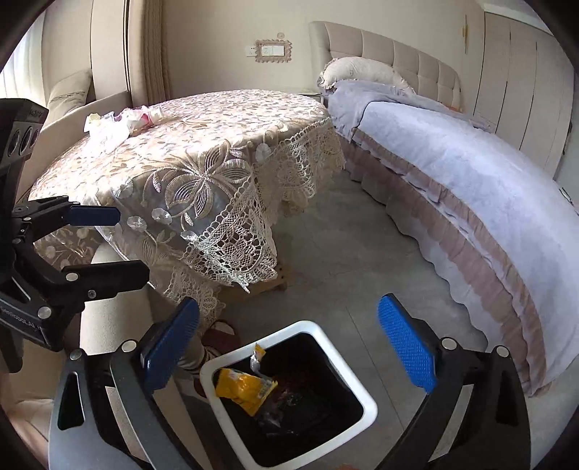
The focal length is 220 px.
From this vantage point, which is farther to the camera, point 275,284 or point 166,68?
point 166,68

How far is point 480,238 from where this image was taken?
514 mm

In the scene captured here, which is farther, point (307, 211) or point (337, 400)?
point (307, 211)

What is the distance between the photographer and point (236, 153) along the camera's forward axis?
222 mm

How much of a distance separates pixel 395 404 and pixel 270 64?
6.659ft

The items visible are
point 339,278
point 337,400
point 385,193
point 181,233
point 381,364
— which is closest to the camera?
point 181,233

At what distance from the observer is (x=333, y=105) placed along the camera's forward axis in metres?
1.202

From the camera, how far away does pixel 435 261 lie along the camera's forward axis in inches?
29.65

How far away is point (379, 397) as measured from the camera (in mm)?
461

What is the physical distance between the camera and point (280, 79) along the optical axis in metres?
1.416

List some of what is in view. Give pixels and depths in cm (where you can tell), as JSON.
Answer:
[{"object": "bin", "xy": [367, 405], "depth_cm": 23.8}, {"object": "lace-covered table", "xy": [203, 145]}, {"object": "grey floor", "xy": [344, 253], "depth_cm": 85.5}]

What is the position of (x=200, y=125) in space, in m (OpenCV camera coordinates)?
(-0.141, -0.180, 0.305)

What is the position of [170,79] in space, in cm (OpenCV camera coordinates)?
(-85.2, -114.4, 113.8)

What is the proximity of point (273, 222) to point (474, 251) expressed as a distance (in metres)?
0.685

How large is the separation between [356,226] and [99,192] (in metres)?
0.954

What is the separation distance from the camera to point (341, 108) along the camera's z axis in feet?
3.724

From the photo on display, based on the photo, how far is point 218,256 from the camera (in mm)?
254

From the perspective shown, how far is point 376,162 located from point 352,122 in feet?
0.956
